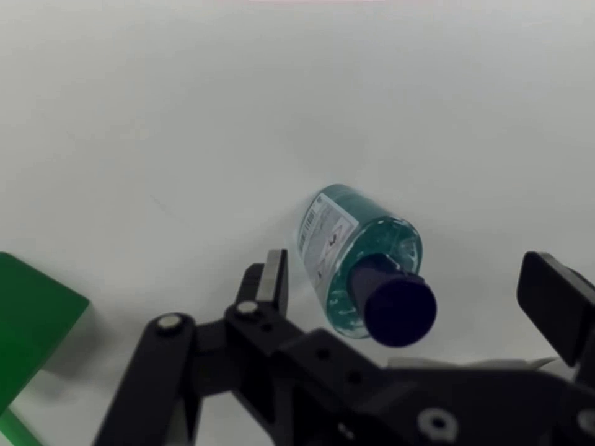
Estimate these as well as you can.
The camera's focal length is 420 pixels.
Could you estimate how far the spot at pixel <54, 152> is from the camera? (in cm)
around 21.3 centimeters
From this vantage point, how far off is the spot at pixel <269, 126>? (in cm)
around 22.2 centimeters
If you stretched a string from the spot at pixel <235, 112> straight to the spot at pixel <44, 205>, how long would it be? (in cm)
around 10.6 centimeters
Which one is farther, camera-wise: the spot at pixel <542, 54> or the spot at pixel <264, 290>?
the spot at pixel <542, 54>
The spot at pixel <235, 112> is how far from the camera? (in cm)
around 21.8 centimeters
